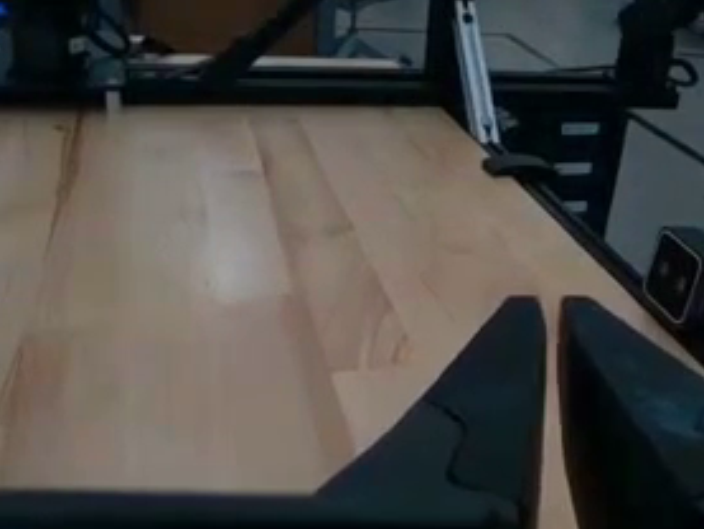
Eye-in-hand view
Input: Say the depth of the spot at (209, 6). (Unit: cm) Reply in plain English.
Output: The range from the camera to the spot at (209, 6) is 239.9 centimetres.
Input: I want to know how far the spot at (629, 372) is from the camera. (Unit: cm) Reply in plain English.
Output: The spot at (629, 372) lies at roughly 8.0 centimetres from the camera.
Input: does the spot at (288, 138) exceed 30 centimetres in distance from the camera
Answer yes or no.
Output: yes
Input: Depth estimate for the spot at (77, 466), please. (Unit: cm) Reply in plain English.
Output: From the viewpoint of this photo, the spot at (77, 466) is 35.5 centimetres away.
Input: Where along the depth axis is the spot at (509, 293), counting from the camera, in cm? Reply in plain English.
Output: Seen from the camera, the spot at (509, 293) lies at a depth of 50.0 centimetres.
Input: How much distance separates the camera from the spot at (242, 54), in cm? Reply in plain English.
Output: Seen from the camera, the spot at (242, 54) lies at a depth of 79.1 centimetres.
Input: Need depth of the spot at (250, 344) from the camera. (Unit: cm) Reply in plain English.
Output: The distance from the camera to the spot at (250, 344) comes out to 43.8 centimetres.
